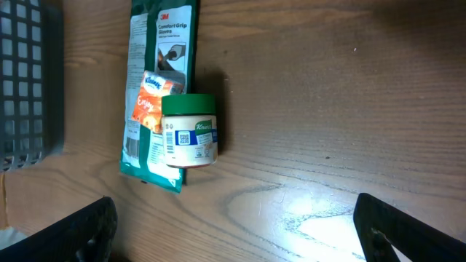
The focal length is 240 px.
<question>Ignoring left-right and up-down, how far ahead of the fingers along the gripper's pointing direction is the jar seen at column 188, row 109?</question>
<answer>The jar is 7.0 in ahead.</answer>
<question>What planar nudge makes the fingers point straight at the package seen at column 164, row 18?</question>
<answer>Jog 3.8 in to the left and 3.0 in up.</answer>
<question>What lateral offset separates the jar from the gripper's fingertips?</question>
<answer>About 1.9 in to the left.</answer>
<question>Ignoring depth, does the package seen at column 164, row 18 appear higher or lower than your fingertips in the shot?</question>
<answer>In the shot, the package seen at column 164, row 18 appears higher than the fingertips.</answer>
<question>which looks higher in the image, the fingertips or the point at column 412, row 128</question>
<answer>The point at column 412, row 128 is higher in the image.</answer>
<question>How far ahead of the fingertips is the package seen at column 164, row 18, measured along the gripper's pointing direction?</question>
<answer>Around 11.7 in forward.</answer>
